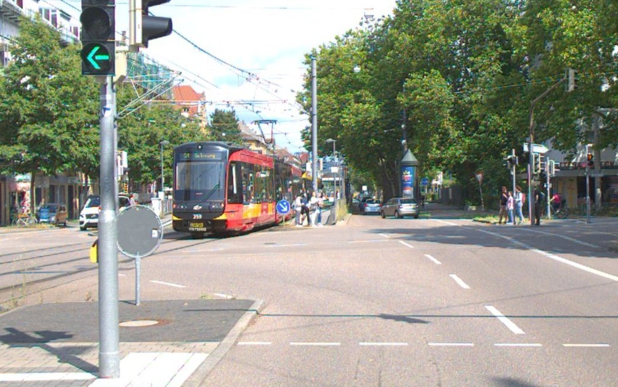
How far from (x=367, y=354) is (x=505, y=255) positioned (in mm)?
16601

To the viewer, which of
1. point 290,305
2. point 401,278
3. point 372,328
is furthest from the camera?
point 401,278

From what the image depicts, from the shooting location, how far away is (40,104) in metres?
66.9

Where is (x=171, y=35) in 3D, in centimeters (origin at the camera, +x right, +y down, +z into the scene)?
(-112, -123, 820)

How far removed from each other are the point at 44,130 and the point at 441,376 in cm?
6124

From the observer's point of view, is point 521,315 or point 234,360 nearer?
point 234,360

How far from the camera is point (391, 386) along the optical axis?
7.86 m

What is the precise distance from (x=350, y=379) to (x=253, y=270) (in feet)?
41.5

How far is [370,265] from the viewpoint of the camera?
2228 cm

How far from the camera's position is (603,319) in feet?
40.0

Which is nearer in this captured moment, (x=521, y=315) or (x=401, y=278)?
(x=521, y=315)

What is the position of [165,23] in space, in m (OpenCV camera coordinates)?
(-1.17, -1.32, 8.19)

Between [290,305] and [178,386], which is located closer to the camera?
[178,386]

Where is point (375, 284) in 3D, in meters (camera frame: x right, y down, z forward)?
(1.18, 1.54, 17.61)

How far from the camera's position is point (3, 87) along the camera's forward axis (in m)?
66.0

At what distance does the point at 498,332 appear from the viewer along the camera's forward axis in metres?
11.0

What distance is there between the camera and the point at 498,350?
9.78 m

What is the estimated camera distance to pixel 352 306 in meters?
13.7

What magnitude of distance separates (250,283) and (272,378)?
9821 mm

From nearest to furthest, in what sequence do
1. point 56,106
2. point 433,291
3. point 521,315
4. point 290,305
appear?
point 521,315, point 290,305, point 433,291, point 56,106

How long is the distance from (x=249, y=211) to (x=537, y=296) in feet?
96.3

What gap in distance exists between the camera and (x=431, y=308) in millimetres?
13488

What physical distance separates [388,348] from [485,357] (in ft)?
3.23
